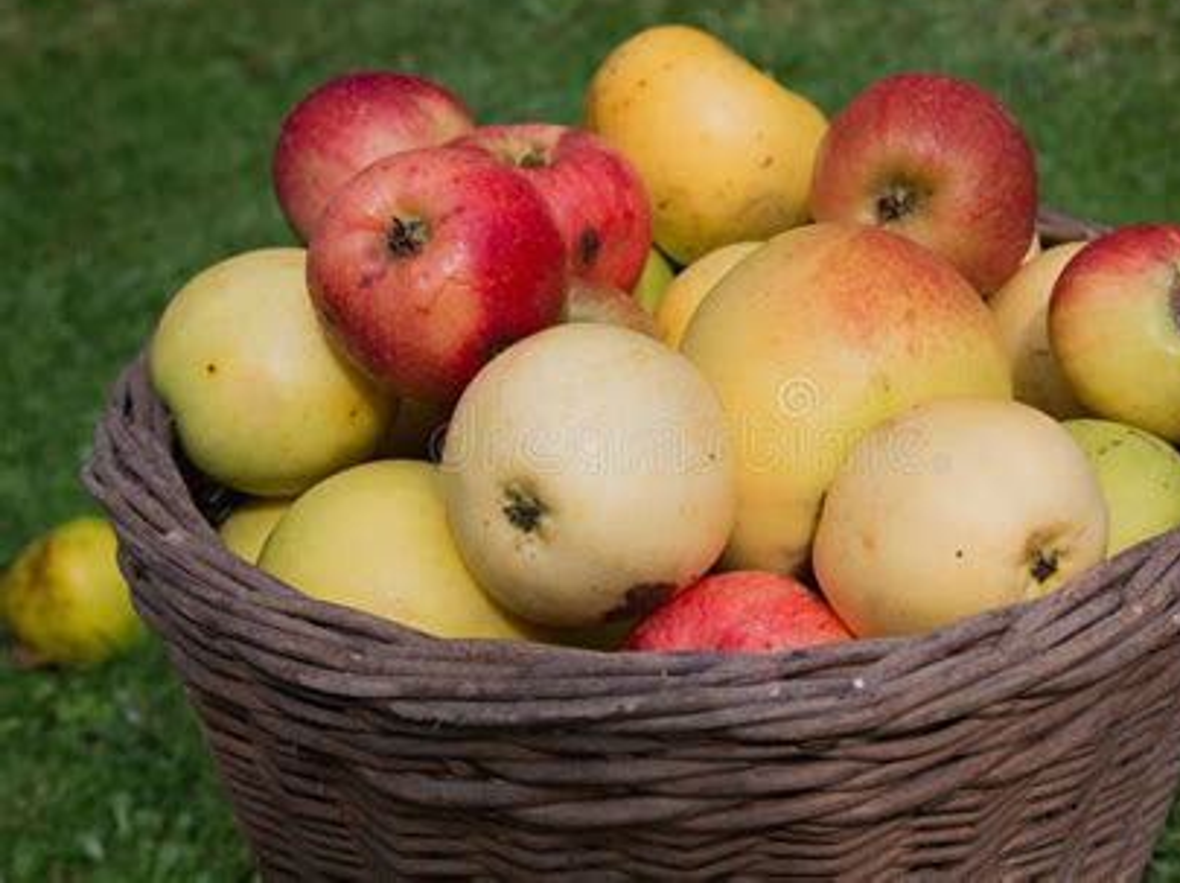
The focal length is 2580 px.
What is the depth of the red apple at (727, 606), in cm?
67.1
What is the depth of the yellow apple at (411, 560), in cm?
69.1
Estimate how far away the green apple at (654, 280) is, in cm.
83.7
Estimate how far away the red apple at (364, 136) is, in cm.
80.1
